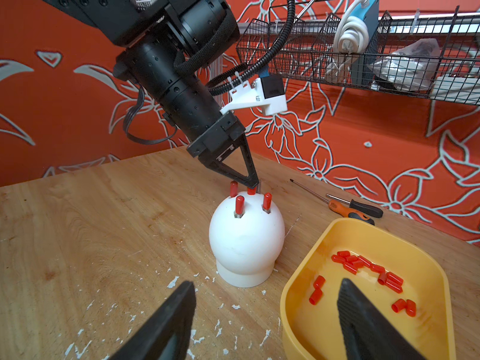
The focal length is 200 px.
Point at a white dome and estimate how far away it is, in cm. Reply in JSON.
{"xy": [247, 243], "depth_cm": 27.3}
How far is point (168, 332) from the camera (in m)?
0.071
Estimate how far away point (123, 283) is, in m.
0.297
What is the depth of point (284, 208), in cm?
50.0
